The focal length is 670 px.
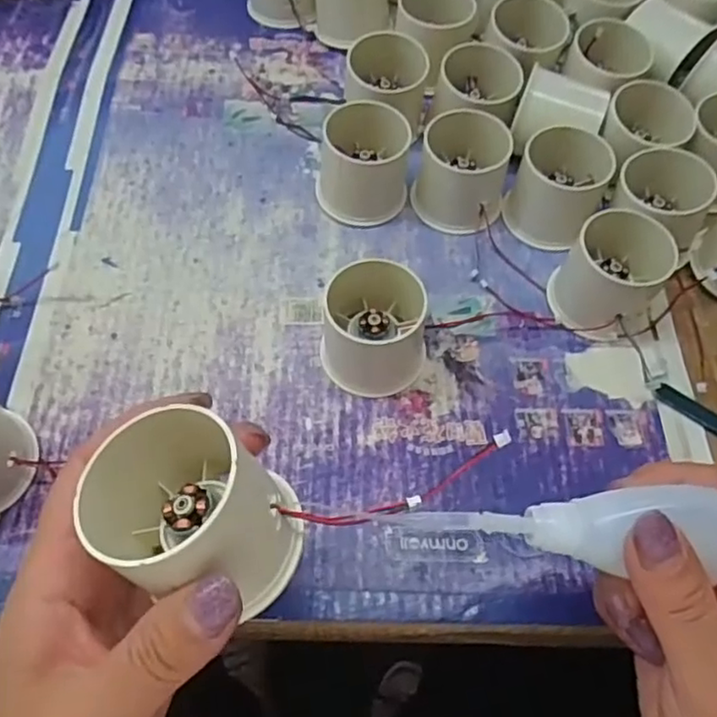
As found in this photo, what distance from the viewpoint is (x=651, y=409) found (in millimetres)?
354

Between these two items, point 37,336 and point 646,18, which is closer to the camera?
point 37,336

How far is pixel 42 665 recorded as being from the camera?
19.3 centimetres

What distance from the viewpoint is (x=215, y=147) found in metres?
0.435

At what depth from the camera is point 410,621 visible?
29.9 cm

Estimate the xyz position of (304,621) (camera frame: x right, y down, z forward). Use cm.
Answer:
(-2.4, 11.7, 29.7)

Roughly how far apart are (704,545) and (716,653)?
0.101 ft

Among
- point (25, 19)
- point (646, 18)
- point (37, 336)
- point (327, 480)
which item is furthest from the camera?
point (25, 19)

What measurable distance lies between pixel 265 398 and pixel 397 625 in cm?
13.1

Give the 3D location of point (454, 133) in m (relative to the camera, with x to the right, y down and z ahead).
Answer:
(0.059, -0.140, 0.412)

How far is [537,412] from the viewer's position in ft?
1.155

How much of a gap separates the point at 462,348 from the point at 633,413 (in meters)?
0.096

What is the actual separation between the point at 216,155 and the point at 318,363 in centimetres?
16.7

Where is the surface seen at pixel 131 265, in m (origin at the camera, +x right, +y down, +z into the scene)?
(-0.133, -0.054, 0.391)

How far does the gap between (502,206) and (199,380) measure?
21.3 cm

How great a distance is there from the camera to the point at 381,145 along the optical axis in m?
0.418

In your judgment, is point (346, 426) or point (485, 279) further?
point (485, 279)

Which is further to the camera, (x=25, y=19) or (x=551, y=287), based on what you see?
(x=25, y=19)

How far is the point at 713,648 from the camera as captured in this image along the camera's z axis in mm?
196

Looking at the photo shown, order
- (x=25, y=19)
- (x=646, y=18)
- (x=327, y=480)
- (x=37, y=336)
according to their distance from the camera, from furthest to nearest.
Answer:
(x=25, y=19) → (x=646, y=18) → (x=37, y=336) → (x=327, y=480)

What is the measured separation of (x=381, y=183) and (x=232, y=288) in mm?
113

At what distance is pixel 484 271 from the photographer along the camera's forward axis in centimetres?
39.6

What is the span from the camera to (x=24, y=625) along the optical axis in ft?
0.645
